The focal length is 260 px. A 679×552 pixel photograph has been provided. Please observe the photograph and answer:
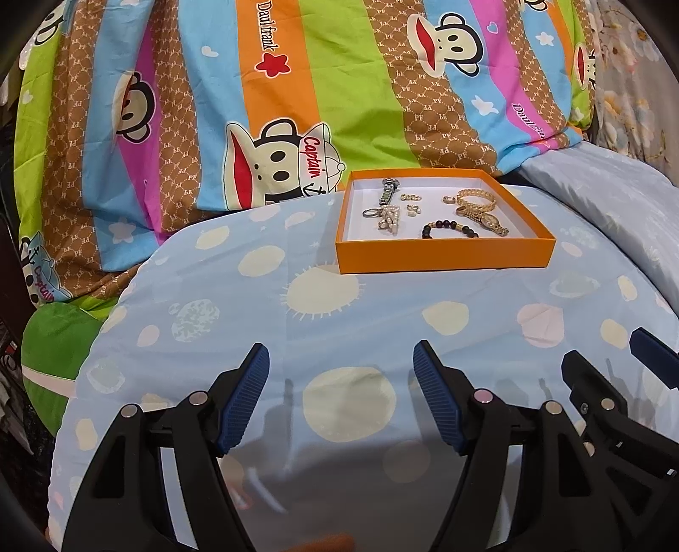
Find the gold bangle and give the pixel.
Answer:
[475, 198]

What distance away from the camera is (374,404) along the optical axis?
13.5cm

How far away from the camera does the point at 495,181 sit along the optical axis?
295 millimetres

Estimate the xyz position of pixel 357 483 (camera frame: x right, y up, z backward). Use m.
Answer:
(0.009, -0.104, -0.101)

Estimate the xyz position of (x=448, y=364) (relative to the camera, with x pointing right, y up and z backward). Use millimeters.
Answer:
(68, -55, -146)

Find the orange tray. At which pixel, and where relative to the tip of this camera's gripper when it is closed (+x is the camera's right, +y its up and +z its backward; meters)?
(444,255), offset (0.086, 0.051, -0.071)

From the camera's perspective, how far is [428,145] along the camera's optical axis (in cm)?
40.1

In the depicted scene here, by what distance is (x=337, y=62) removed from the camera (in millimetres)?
385

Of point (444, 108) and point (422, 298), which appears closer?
point (422, 298)

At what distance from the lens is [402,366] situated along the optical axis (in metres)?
0.152

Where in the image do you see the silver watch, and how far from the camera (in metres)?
(388, 191), 0.338 metres

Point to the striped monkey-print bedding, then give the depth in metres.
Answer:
(297, 85), 0.384 metres

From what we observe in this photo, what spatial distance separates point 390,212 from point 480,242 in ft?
0.417

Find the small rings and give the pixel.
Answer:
(412, 208)

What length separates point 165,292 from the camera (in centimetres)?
24.2

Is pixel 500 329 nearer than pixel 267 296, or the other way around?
pixel 500 329

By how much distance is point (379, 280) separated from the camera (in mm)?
214

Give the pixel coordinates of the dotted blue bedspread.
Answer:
(382,306)

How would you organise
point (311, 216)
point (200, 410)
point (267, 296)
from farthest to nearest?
1. point (311, 216)
2. point (267, 296)
3. point (200, 410)

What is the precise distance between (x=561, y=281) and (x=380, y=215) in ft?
0.703

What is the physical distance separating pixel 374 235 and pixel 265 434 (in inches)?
8.34

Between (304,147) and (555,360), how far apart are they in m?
0.458

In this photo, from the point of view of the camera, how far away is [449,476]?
9.5 centimetres
